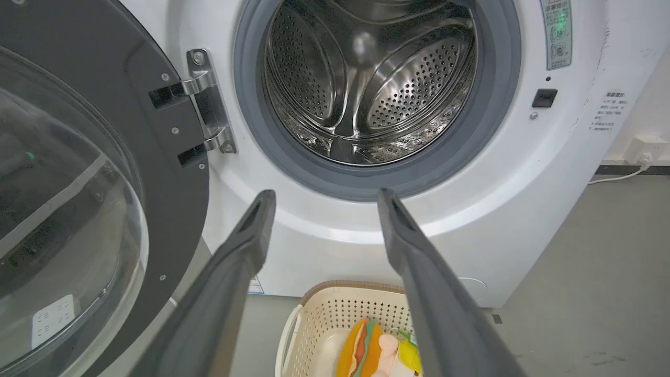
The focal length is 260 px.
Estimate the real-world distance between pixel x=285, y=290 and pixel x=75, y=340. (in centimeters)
36.9 centimeters
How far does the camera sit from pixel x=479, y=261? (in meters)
0.442 meters
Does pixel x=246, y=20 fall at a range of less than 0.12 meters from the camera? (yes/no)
no
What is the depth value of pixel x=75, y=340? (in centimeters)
24.9 centimeters
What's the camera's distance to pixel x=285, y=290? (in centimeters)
57.1 centimeters
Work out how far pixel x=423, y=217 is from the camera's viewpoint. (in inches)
16.4 inches
